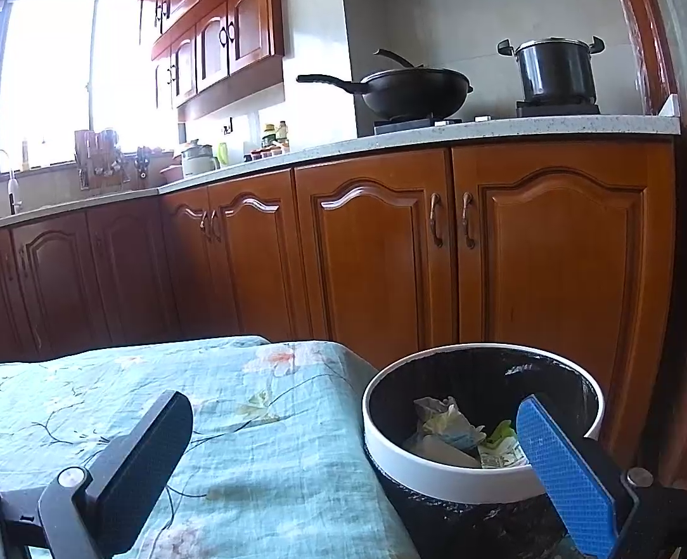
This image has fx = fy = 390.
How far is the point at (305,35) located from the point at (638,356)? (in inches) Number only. 57.3
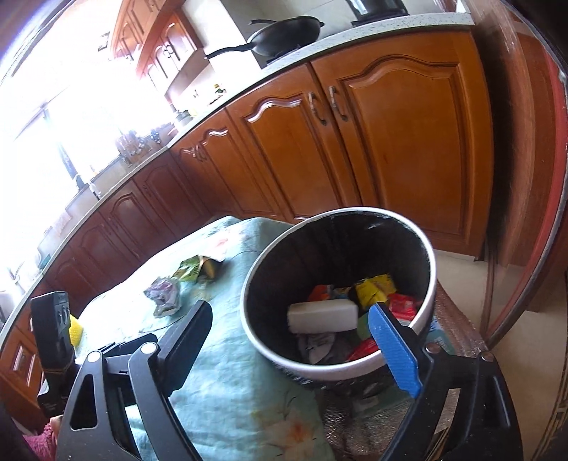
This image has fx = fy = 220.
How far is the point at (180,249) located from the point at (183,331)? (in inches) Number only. 17.8
